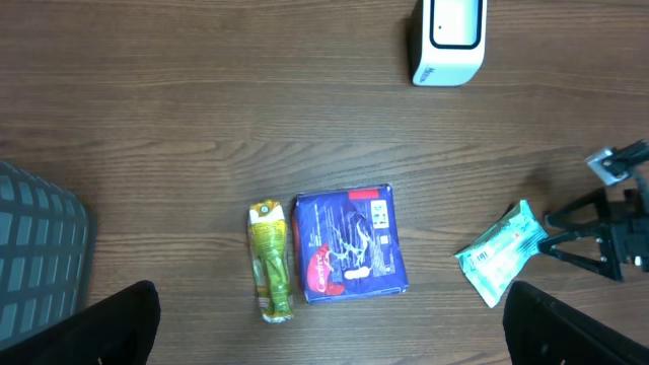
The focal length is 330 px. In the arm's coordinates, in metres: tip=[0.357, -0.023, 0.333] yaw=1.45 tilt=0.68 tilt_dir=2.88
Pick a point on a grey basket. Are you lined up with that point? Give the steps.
Grey basket: at (48, 223)
Going straight down, the gripper lands at: (294, 264)
Offset right in the image ≈ -0.238 m
Offset up in the image ≈ 0.039 m
Image right, in the arm's axes = (cos(yaw), sin(yaw)) = (cos(1.45), sin(1.45)) = (0.121, 0.993)
Image up, in the arm's axes = (-sin(yaw), cos(yaw)) = (-0.993, 0.121)
Move = offset right × image right + offset up × image up = -0.238 × (0.121, 0.993) + 0.039 × (-0.993, 0.121) = (-0.068, -0.232) m
New position = tip + move = (0.357, -0.023) + (-0.068, -0.232) = (0.289, -0.255) m
Distance to move = √((-0.068)² + (-0.232)²) = 0.242 m
Lined up (within 0.02 m)? 0.242 ≥ 0.02, so no
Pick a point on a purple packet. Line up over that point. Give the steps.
Purple packet: at (350, 262)
Going straight down, the gripper lands at: (294, 264)
Offset right in the image ≈ 0.063 m
Offset up in the image ≈ 0.006 m
Image right, in the arm's axes = (cos(yaw), sin(yaw)) = (cos(1.45), sin(1.45)) = (0.121, 0.993)
Image up, in the arm's axes = (-sin(yaw), cos(yaw)) = (-0.993, 0.121)
Move = offset right × image right + offset up × image up = 0.063 × (0.121, 0.993) + 0.006 × (-0.993, 0.121) = (0.002, 0.063) m
New position = tip + move = (0.357, -0.023) + (0.002, 0.063) = (0.359, 0.040) m
Distance to move = √(0.002² + 0.063²) = 0.063 m
Lined up before the move (within 0.02 m)? 0.063 ≥ 0.02, so no
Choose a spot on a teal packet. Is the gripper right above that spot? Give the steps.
Teal packet: at (492, 259)
Going straight down, the gripper lands at: (294, 264)
Offset right in the image ≈ 0.259 m
Offset up in the image ≈ 0.010 m
Image right, in the arm's axes = (cos(yaw), sin(yaw)) = (cos(1.45), sin(1.45)) = (0.121, 0.993)
Image up, in the arm's axes = (-sin(yaw), cos(yaw)) = (-0.993, 0.121)
Move = offset right × image right + offset up × image up = 0.259 × (0.121, 0.993) + 0.010 × (-0.993, 0.121) = (0.021, 0.258) m
New position = tip + move = (0.357, -0.023) + (0.021, 0.258) = (0.378, 0.235) m
Distance to move = √(0.021² + 0.258²) = 0.259 m
Lined up (within 0.02 m)? 0.259 ≥ 0.02, so no
